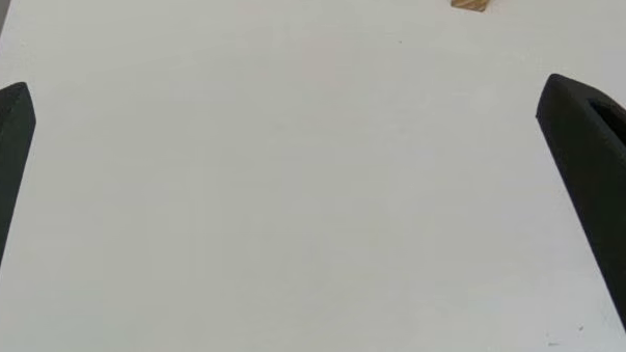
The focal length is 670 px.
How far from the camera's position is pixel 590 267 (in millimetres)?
362

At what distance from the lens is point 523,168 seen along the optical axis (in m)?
0.404

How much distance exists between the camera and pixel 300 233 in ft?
1.295

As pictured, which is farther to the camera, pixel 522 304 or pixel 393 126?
pixel 393 126

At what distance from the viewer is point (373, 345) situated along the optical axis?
1.144ft

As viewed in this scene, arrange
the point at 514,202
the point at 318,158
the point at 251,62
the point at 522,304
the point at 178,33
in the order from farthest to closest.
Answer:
the point at 178,33 > the point at 251,62 > the point at 318,158 > the point at 514,202 > the point at 522,304

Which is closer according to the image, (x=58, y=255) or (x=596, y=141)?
(x=596, y=141)

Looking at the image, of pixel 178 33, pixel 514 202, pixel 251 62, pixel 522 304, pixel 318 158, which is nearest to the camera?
pixel 522 304

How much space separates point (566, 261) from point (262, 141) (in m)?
0.193

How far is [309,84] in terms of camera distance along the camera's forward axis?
468mm

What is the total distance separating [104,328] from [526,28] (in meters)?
0.340

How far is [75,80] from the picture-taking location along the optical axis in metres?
0.504

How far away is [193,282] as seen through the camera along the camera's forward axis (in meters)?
0.382

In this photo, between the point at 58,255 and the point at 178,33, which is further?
the point at 178,33

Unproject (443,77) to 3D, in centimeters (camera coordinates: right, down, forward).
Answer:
(8.6, -6.7, 45.6)

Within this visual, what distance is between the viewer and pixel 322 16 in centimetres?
51.1

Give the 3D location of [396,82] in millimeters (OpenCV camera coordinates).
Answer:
(55, -64, 459)

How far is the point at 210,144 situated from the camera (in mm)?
445

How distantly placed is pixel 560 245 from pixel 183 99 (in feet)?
0.863

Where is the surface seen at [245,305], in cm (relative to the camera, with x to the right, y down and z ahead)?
(-3.8, 7.1, 37.0)

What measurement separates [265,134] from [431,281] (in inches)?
5.80

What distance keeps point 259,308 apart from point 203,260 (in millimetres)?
47

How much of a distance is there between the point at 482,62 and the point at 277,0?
171 mm
